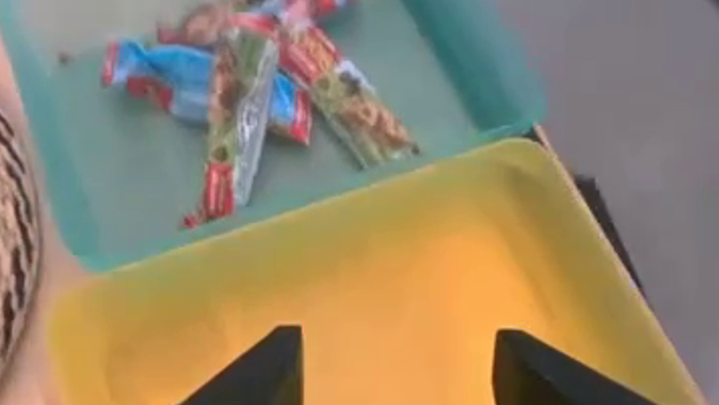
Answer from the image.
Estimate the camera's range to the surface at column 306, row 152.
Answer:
Maybe 15.5 inches.
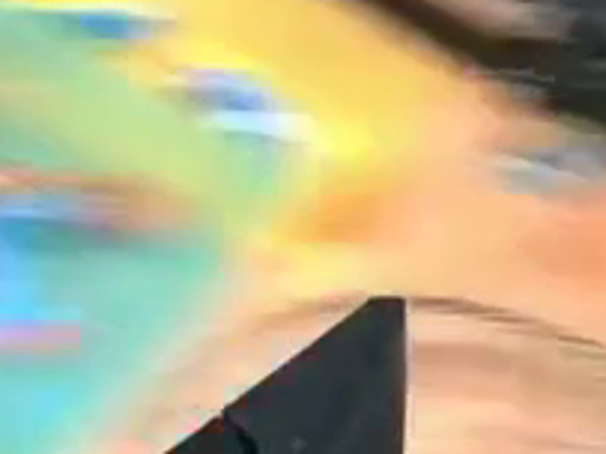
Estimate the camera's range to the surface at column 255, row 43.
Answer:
Maybe 26.9 inches.
